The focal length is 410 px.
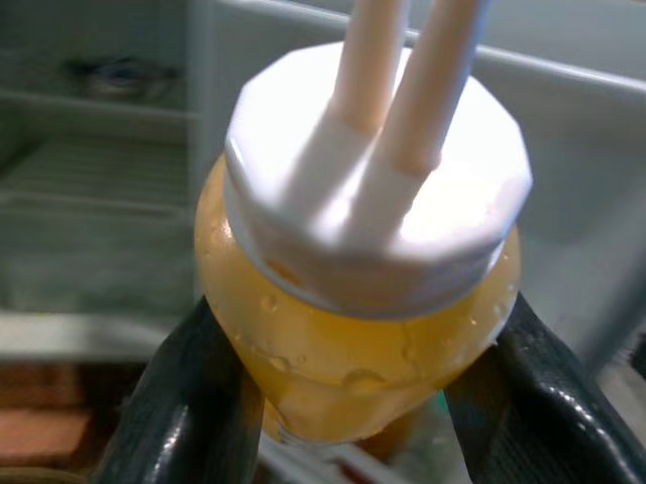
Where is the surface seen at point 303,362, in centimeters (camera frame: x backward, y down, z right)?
(-5.7, 1.7, -0.3)

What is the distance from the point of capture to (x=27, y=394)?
755 mm

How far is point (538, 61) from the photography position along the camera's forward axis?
228 millimetres

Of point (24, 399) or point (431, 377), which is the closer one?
point (431, 377)

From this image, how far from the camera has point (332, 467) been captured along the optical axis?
46.7 cm

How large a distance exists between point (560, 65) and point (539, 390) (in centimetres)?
22.7

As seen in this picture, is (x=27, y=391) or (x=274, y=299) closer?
(x=274, y=299)

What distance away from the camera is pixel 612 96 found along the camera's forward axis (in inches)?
8.67

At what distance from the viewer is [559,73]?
225 millimetres

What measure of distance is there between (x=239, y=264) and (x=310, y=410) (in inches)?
1.18

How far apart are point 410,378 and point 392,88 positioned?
41 millimetres

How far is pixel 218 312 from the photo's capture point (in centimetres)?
6.0

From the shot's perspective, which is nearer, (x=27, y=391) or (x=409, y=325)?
(x=409, y=325)

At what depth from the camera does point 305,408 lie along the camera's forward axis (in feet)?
0.229

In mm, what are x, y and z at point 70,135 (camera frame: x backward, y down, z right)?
(-831, -208, -514)

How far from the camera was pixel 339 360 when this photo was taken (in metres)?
0.056

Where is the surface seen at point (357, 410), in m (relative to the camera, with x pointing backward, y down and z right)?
(-0.066, 0.028, 0.006)

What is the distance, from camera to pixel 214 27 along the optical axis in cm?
31.1

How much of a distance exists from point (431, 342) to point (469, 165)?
25 mm

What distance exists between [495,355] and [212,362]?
0.044 meters
